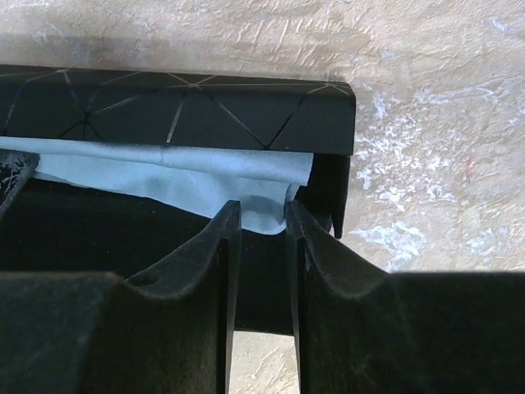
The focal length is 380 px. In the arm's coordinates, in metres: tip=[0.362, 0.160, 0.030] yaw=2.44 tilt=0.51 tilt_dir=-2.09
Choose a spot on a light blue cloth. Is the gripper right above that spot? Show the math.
Light blue cloth: pixel (194, 181)
Going straight down, the gripper lands at: (263, 207)
Error right in the image: about -0.028 m
Error up in the image: about 0.007 m
Image right, in the arm's axes = (cos(yaw), sin(yaw)) = (cos(2.44), sin(2.44)) = (-0.764, 0.645)
Image up, in the arm's axes = (-sin(yaw), cos(yaw)) = (-0.645, -0.764)
Move = error right * image right + error up * image up = -0.028 * (-0.764, 0.645) + 0.007 * (-0.645, -0.764) = (0.017, -0.023) m
Goal = tip + move = (0.362, 0.160) + (0.017, -0.023) = (0.379, 0.137) m
Length of the move = sqrt(0.017^2 + (-0.023)^2) = 0.029 m
Lined up (within 0.02 m)? 0.029 >= 0.02, so no
